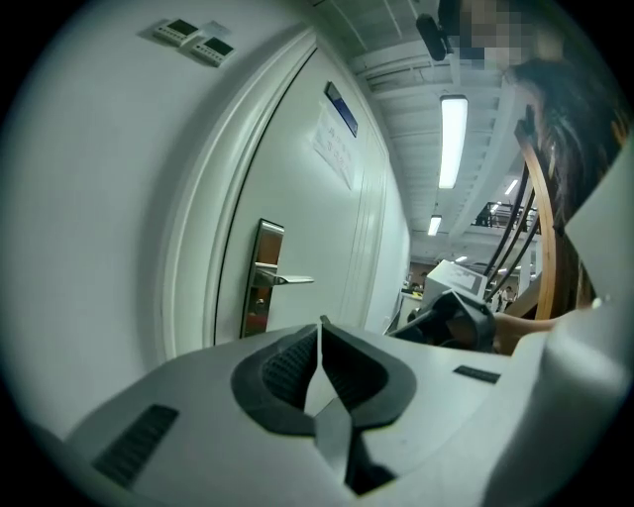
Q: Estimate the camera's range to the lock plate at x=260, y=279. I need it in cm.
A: ~32.4 cm
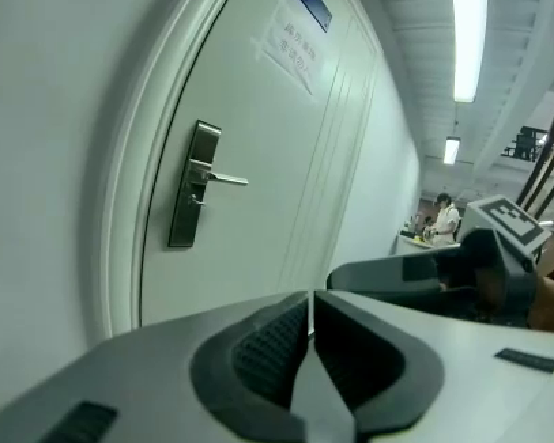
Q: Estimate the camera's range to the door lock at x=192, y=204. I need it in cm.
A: ~51.5 cm
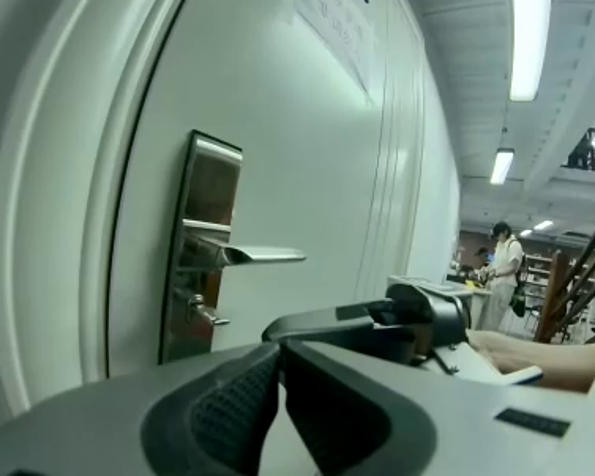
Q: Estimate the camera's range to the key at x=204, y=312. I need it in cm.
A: ~27.0 cm
